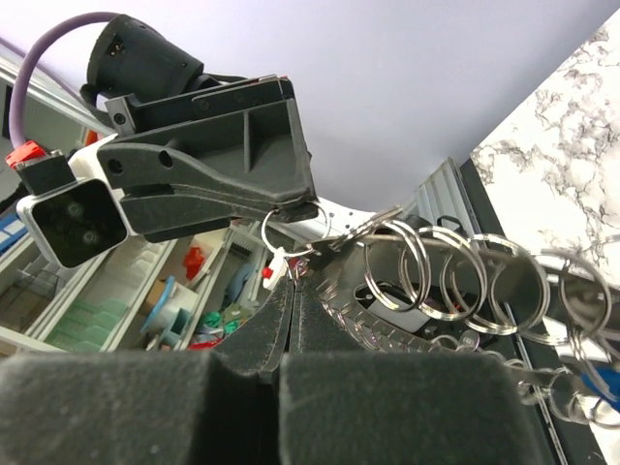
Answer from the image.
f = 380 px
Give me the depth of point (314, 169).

752 mm, roughly.

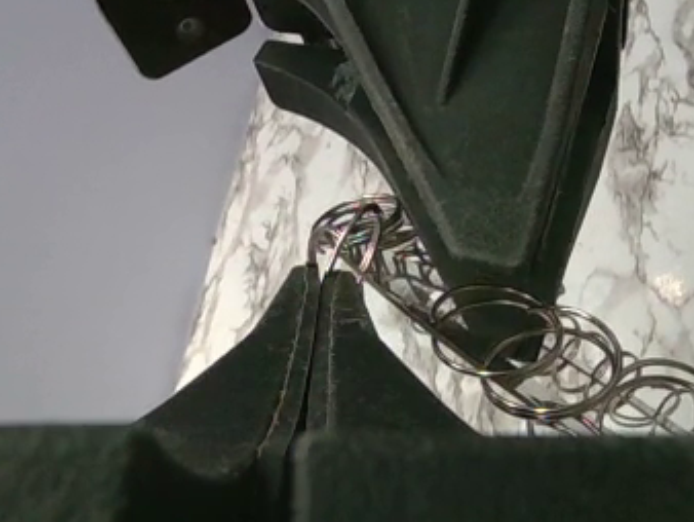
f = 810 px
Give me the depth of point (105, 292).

806 mm, roughly.

